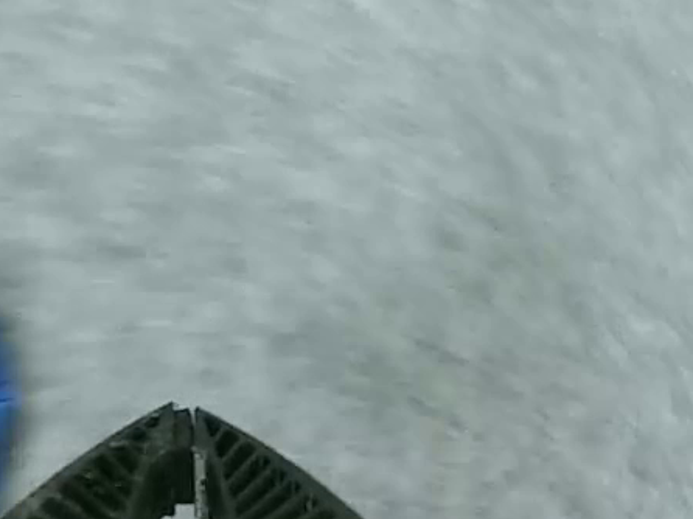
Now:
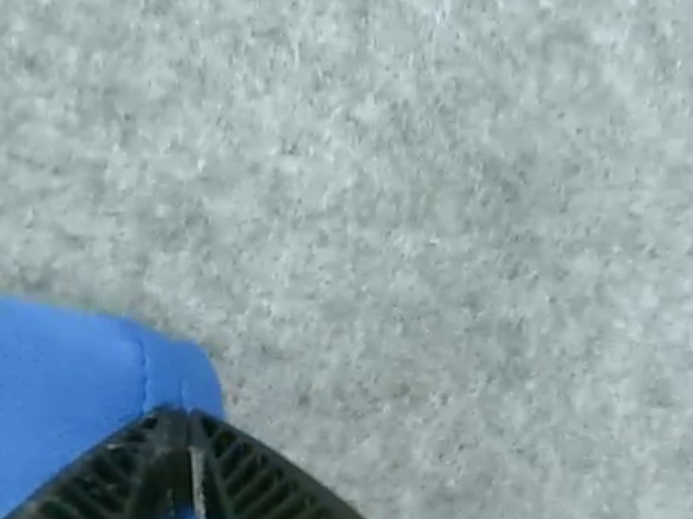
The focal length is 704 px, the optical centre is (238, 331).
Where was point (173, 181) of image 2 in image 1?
[21, 140]
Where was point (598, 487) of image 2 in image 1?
[409, 315]
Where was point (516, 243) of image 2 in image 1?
[303, 141]
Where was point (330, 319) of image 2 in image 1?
[162, 220]
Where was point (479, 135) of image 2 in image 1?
[256, 66]
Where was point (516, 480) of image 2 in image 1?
[337, 319]
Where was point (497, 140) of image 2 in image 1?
[272, 66]
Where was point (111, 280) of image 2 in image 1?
out of view
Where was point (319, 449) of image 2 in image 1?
[172, 316]
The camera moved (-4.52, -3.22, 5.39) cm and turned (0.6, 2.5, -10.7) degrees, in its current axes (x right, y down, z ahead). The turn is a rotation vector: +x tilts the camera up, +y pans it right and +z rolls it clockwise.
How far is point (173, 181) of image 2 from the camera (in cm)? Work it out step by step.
In image 1: (21, 140)
Lens distortion: small
With the camera's turn undone = (21, 140) rotated by (-0.6, -2.5, 10.7) degrees = (27, 105)
Parallax in x = 27 - 173 = -146 px
Pixels from centre = 27 - 238 = -211 px
Depth = (focal length * move right - pixels from centre * move ahead) / parallax = (704 * (-4.52) - (-211) * 5.39) / (-146) = (-3182.08 - (-1137.29)) / (-146) = -2044.79 / (-146) = 14.0 cm
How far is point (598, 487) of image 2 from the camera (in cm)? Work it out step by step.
In image 1: (409, 315)
Lens distortion: small
With the camera's turn undone = (409, 315) rotated by (-0.6, -2.5, 10.7) degrees = (376, 351)
Parallax in x = 376 - 598 = -222 px
Pixels from centre = 376 - 238 = 138 px
Depth = (focal length * move right - pixels from centre * move ahead) / parallax = (704 * (-4.52) - 138 * 5.39) / (-222) = (-3182.08 - 743.82) / (-222) = -3925.9 / (-222) = 17.7 cm
